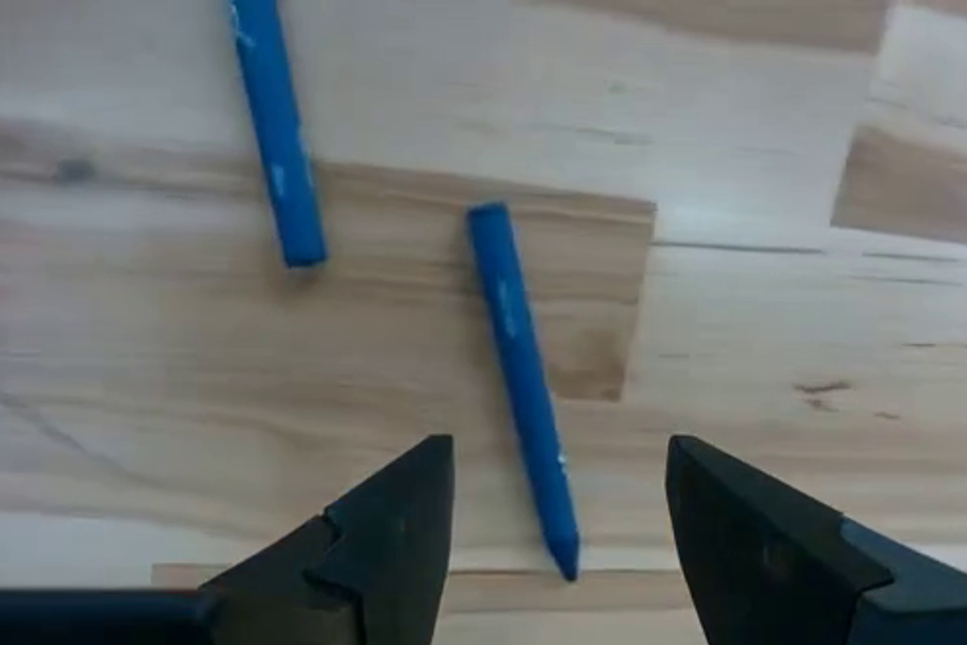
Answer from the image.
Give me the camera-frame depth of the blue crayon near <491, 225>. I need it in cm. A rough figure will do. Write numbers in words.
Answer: twelve centimetres
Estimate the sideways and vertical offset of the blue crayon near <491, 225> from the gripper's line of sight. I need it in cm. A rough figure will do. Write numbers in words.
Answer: one centimetre left; four centimetres up
